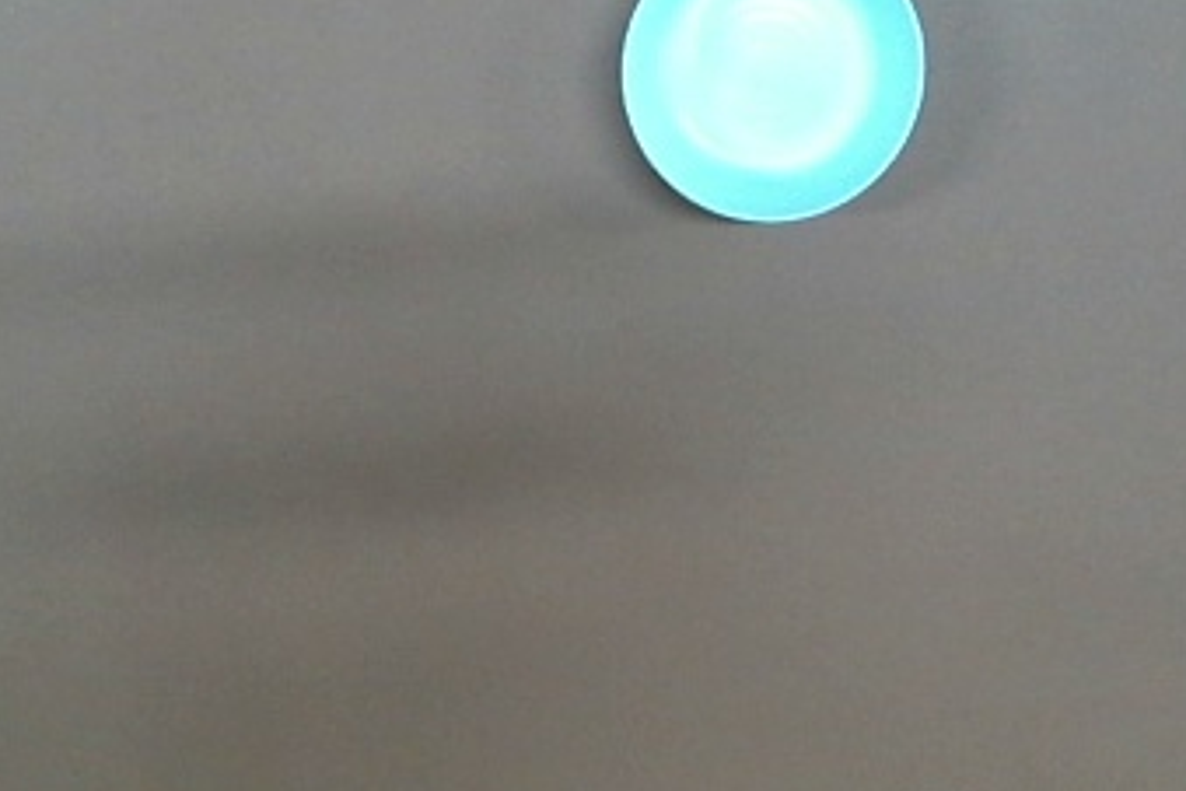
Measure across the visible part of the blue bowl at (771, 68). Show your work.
Actual size ~ 12.1 cm
Opposite edges: (624, 70), (921, 70)
Size in the image = 921 - 624 = 297 px
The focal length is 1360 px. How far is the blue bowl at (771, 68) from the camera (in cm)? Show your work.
Distance = focal length * actual size / size in the image = 1360 * 12.1 / 297 = 55.4 cm
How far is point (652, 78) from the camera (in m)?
0.566
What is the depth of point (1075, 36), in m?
0.563
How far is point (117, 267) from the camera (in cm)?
62.0
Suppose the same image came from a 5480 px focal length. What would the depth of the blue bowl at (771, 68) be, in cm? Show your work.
Distance = focal length * actual size / size in the image = 5480 * 12.1 / 297 = 223.3 cm
